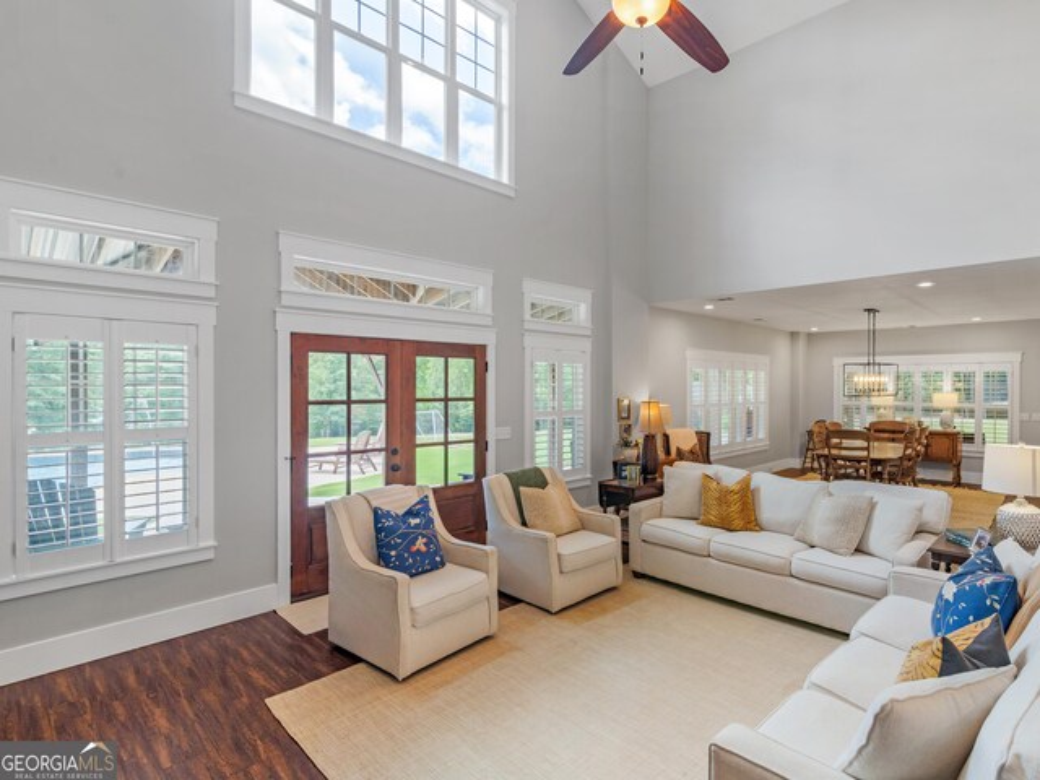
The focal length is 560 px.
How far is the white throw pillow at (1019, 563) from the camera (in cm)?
246.5
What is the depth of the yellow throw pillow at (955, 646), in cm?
168.1
